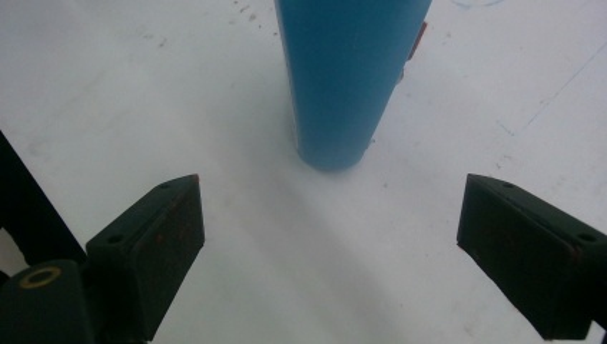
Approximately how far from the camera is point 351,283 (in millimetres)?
223

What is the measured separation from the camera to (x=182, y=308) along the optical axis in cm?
22.6

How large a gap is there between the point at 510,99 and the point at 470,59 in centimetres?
4.7

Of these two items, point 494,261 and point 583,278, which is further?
point 494,261

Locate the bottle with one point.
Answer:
(351, 79)

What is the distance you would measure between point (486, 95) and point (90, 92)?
339mm

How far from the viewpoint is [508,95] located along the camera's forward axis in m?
0.25

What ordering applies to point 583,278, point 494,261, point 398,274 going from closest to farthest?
point 583,278 → point 494,261 → point 398,274

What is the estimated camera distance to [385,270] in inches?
8.82

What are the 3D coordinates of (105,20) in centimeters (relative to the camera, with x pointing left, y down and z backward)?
(18.7, -14.2, -29.1)

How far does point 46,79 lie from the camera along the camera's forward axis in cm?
28.0

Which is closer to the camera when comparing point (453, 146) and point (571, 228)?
point (571, 228)

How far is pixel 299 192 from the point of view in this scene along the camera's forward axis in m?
0.24

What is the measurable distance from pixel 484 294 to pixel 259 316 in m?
0.16

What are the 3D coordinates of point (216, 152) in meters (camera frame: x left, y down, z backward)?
(0.070, -0.015, -0.252)

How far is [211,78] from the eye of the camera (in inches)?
10.54

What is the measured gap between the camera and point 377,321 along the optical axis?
0.703 feet

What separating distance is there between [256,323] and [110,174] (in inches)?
6.55
